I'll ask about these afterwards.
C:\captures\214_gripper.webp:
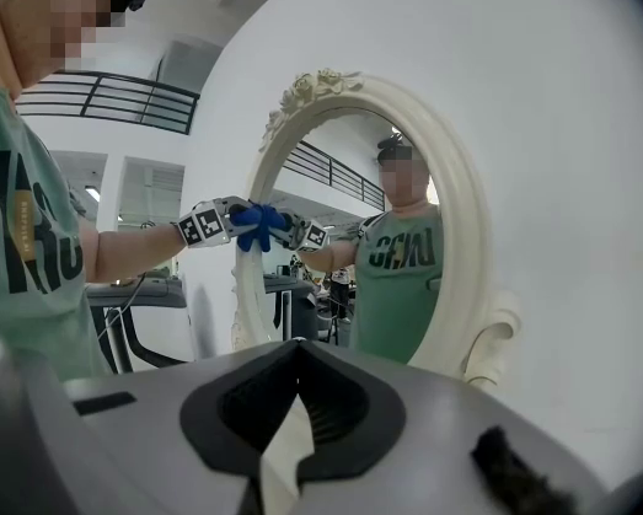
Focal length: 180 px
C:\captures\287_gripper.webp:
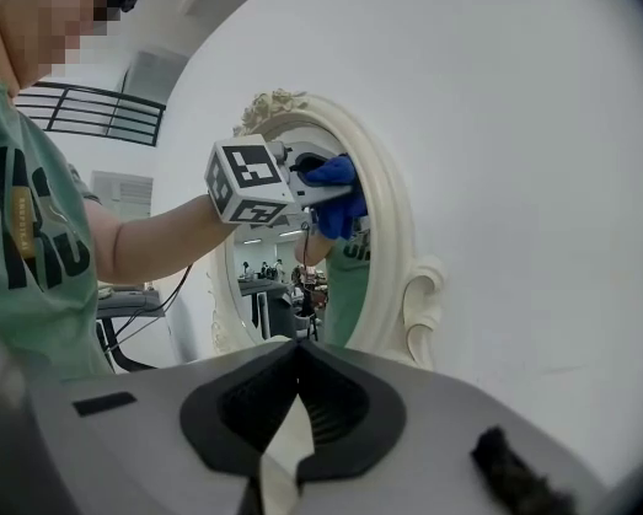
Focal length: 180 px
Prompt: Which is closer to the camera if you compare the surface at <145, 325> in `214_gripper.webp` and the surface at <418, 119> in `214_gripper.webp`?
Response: the surface at <418, 119> in `214_gripper.webp`

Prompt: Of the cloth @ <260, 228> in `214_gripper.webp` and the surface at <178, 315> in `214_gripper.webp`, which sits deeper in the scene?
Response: the surface at <178, 315> in `214_gripper.webp`

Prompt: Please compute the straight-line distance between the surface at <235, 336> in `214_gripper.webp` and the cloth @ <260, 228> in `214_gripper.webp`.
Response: approximately 34.6 centimeters

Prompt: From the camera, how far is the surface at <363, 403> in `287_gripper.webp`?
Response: approximately 5.7 centimeters

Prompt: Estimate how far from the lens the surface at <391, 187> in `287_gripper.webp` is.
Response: approximately 22.9 centimeters

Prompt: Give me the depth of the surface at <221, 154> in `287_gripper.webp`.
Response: approximately 14.6 centimeters

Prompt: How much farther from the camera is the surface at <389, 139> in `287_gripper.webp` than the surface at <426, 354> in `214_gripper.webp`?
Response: 4.3 centimeters

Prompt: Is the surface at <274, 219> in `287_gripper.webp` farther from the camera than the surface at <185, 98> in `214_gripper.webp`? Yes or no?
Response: no

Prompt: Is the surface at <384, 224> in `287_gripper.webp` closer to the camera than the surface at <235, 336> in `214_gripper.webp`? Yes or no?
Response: yes

